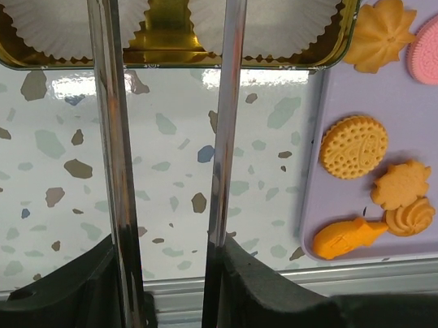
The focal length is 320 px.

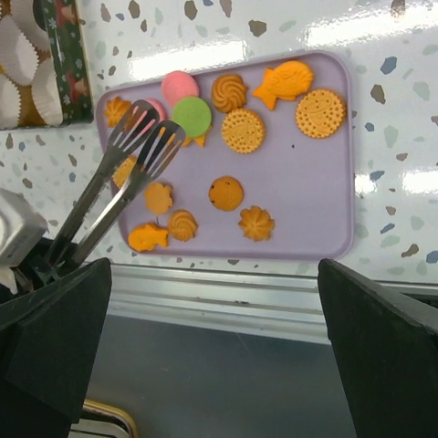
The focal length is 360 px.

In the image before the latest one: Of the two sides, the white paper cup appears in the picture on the right.
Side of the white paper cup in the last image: left.
